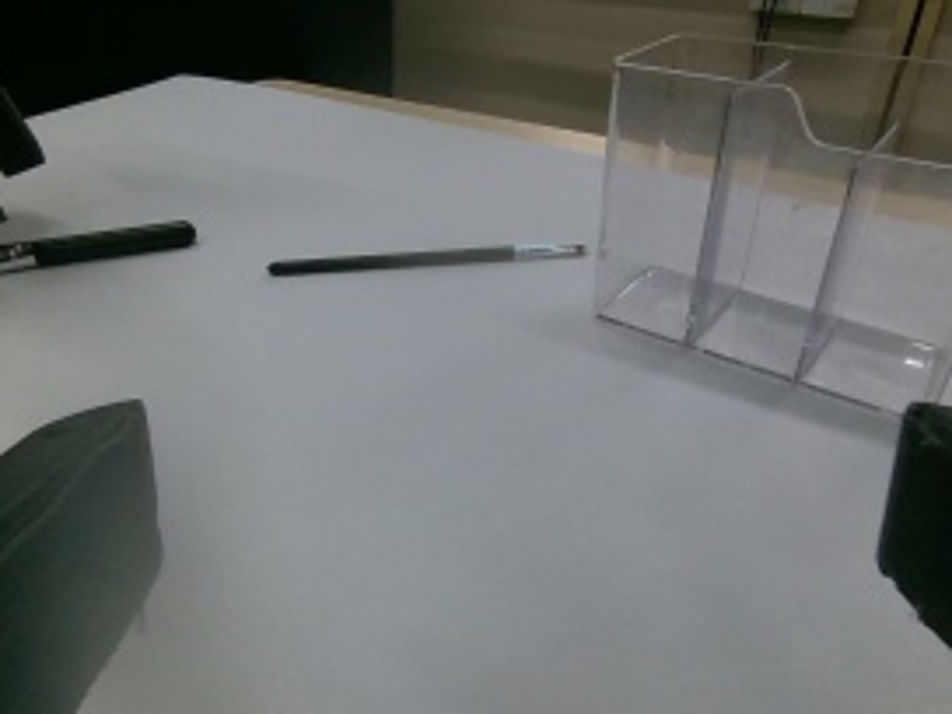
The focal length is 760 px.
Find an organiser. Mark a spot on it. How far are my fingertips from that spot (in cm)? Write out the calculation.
Where the fingertips would meet: at (510, 420), depth ≈ 11.2 cm
Organiser: at (824, 173), depth ≈ 23.0 cm
Ahead = object depth - fingertip depth = 23.0 - 11.2 = 11.8 cm
Right of the fingertips ≈ 10.5 cm
Down from the fingertips ≈ -6.8 cm
Straight-line distance = sqrt(ahead^2 + right^2 + down^2) = sqrt(11.8^2 + 10.5^2 + (-6.8)^2) = 17.2 cm
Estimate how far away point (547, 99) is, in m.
1.602
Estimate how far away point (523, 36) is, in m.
1.567
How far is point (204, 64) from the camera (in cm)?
106.8
